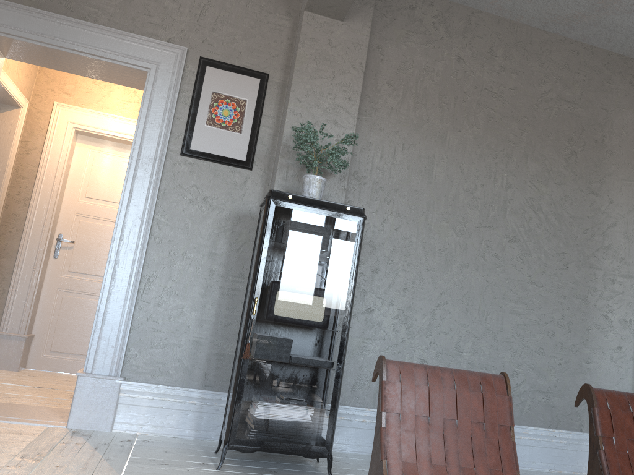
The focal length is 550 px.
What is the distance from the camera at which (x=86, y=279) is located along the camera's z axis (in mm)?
5066

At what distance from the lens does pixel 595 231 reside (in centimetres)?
424

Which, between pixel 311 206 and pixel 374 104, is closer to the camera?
pixel 311 206

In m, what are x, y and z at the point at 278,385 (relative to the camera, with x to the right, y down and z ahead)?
(-0.32, 0.77, 2.86)

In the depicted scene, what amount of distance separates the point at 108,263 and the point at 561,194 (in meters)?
3.25

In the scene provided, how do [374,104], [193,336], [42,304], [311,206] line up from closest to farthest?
[311,206]
[193,336]
[374,104]
[42,304]

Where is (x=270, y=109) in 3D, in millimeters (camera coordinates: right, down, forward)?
(-466, -858, 3663)

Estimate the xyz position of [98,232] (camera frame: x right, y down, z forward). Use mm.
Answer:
(-2270, -43, 5133)

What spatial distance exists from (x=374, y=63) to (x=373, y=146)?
1.99ft

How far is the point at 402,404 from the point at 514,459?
439mm

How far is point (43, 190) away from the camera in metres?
4.89

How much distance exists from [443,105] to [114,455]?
306cm

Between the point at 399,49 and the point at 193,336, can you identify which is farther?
the point at 399,49

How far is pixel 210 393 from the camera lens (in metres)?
3.32

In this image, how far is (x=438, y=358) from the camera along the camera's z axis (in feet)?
12.4

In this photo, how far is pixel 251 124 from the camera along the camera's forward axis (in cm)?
361

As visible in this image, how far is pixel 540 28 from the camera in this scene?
14.1 ft

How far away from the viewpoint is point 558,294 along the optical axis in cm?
409

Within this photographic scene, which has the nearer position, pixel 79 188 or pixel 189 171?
pixel 189 171

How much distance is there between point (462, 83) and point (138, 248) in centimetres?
256

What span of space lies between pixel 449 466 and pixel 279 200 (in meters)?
1.66

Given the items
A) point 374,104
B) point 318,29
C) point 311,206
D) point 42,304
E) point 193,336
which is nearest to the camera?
point 311,206

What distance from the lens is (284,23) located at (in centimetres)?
376
